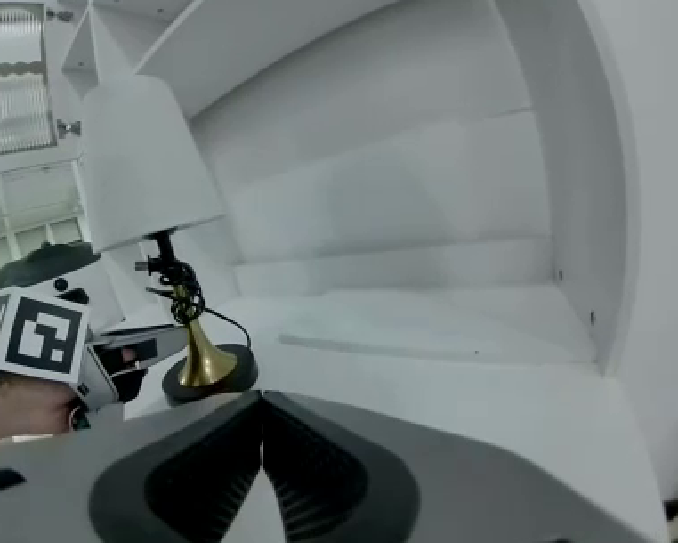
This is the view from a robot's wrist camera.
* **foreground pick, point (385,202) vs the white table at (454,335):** the white table at (454,335)
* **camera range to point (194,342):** 30.1 cm
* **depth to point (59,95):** 42.4 cm
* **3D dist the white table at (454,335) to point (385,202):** 26.7 cm
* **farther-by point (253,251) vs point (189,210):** 45.3 cm
